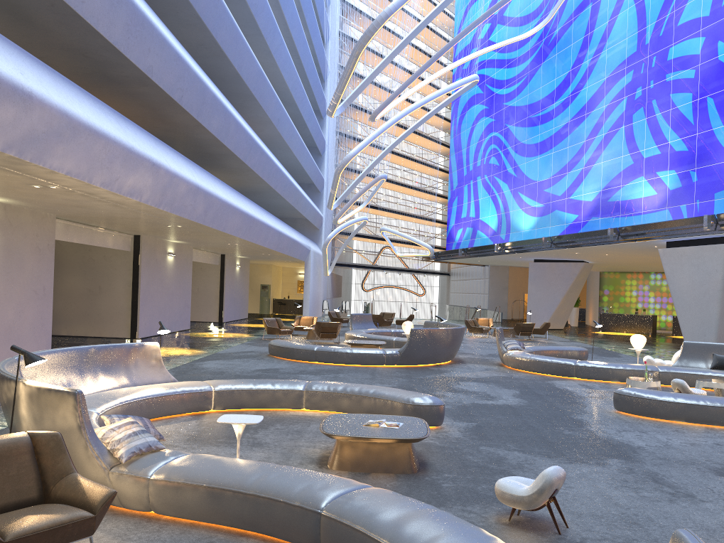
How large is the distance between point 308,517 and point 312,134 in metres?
35.7

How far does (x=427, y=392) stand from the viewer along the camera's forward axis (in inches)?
462

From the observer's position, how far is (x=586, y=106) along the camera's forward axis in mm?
30145

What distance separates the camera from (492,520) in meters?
5.16

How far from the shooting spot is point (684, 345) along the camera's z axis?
14307 mm

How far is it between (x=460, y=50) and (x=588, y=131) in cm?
1825

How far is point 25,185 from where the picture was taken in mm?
10764

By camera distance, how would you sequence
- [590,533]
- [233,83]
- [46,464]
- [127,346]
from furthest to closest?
[233,83] > [127,346] > [590,533] > [46,464]

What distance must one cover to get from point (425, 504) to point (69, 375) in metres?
5.61

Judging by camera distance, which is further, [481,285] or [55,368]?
[481,285]

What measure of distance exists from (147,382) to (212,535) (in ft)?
15.8

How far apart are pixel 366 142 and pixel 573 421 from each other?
21088 mm

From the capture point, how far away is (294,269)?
159ft

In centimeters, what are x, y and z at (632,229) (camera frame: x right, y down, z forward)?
(1032, -161, 2408)

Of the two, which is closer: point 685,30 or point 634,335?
point 634,335

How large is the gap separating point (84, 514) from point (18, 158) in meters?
6.04

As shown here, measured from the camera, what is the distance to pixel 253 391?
933cm

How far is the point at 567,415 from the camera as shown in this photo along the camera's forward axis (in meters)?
9.96

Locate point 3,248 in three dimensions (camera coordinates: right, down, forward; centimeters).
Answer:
(-760, -49, 1338)

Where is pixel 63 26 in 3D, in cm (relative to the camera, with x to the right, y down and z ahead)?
(-574, -470, 1227)

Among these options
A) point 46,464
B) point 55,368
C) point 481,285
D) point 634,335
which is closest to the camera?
point 46,464

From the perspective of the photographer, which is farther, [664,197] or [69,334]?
[664,197]

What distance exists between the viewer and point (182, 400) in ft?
28.7
